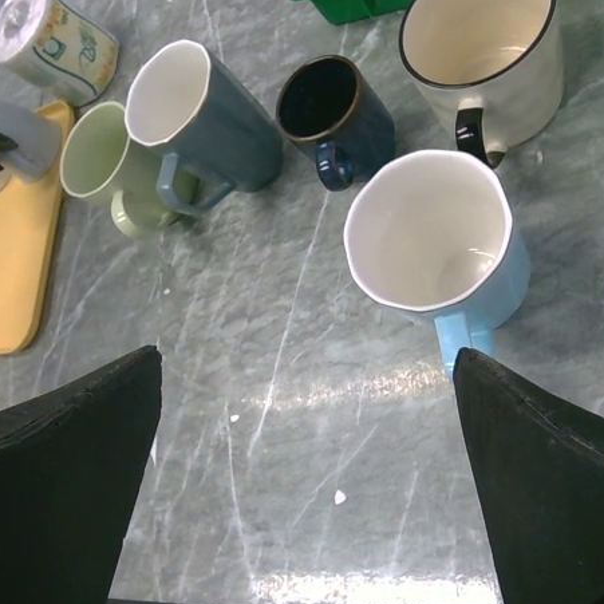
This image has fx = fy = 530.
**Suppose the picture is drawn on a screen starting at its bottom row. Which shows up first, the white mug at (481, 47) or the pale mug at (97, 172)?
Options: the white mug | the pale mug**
the pale mug

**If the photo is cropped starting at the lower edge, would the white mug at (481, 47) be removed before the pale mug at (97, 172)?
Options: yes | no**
no

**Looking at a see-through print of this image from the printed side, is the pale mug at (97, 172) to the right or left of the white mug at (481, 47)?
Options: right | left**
left

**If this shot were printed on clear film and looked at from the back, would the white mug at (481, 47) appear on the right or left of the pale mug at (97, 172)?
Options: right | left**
left

